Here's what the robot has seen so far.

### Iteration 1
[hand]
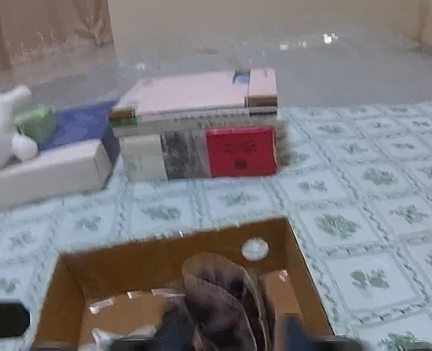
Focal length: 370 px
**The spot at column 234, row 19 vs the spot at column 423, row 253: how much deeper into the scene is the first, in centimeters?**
92.2

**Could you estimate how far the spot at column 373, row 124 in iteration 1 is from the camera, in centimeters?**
64.8


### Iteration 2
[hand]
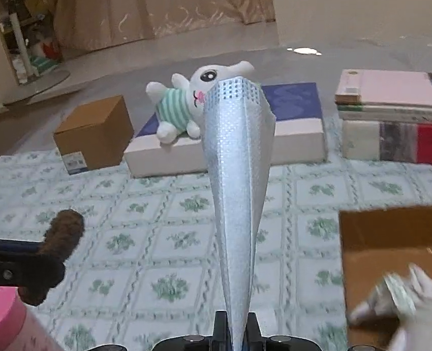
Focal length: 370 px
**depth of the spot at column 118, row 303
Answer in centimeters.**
44.5

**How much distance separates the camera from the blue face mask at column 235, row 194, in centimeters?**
12.1

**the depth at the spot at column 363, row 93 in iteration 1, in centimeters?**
80.9

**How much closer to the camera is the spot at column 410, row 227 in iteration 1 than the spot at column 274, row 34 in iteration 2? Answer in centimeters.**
127.9


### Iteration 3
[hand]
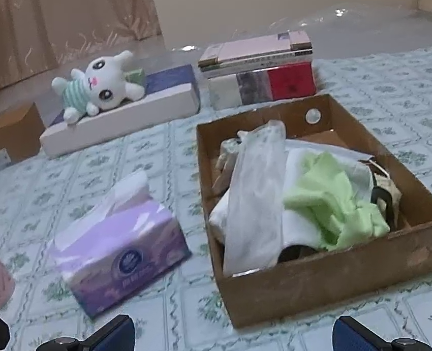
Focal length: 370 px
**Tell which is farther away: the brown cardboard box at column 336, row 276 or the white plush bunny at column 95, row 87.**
white plush bunny

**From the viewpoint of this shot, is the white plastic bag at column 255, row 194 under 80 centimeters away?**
yes

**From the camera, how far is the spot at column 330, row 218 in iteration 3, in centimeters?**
30.9

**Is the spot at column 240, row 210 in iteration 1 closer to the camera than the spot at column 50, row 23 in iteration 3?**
yes

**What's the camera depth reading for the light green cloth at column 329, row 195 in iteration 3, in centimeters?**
31.1

